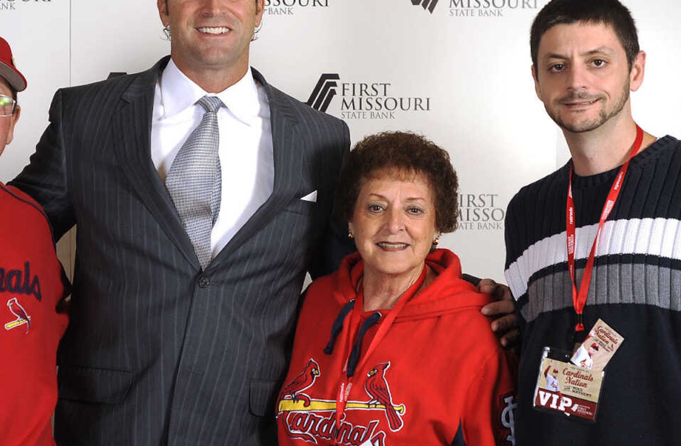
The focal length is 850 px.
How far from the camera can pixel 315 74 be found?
9.79 feet

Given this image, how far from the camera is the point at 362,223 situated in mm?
1962

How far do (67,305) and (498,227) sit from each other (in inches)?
64.2

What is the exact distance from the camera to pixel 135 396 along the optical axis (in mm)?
1931

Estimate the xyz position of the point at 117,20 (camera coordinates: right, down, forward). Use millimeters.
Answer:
(-777, -708, 2887)

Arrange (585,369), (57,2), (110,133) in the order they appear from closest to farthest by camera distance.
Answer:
(585,369) < (110,133) < (57,2)

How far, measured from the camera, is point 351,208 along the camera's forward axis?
2.03 metres

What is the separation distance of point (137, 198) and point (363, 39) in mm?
1322

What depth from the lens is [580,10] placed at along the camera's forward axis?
184cm

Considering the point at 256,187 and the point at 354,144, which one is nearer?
the point at 256,187

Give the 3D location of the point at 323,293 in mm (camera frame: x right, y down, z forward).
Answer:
(-42, 174, 2107)

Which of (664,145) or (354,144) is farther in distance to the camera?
(354,144)

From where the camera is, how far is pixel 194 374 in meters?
1.93

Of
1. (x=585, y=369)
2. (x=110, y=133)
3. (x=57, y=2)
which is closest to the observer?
(x=585, y=369)

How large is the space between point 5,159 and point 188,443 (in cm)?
147

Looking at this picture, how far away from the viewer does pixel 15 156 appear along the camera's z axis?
289 centimetres

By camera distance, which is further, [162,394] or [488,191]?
[488,191]

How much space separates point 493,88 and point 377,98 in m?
0.42

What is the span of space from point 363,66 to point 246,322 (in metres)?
1.31

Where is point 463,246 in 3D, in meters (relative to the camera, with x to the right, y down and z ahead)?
(0.44, 0.08, 3.13)

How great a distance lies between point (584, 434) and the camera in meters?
1.70

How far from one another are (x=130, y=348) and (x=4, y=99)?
631 millimetres

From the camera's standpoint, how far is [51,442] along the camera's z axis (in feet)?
6.16
